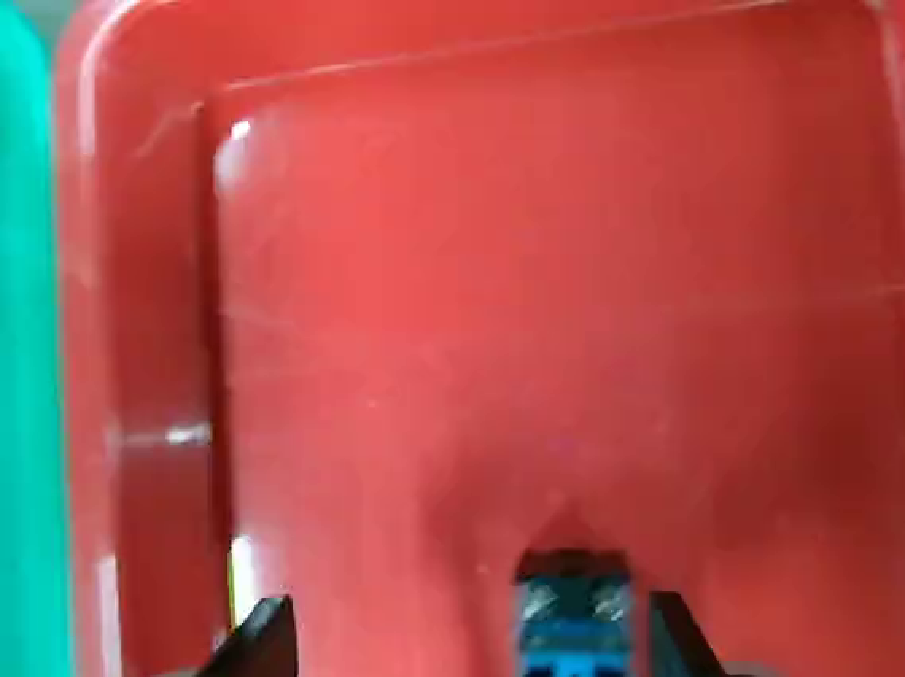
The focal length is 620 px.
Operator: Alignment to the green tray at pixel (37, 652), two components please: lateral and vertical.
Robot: The offset is 12.6cm left and 2.3cm down.
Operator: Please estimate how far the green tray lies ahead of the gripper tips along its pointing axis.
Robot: Looks like 1.5cm.
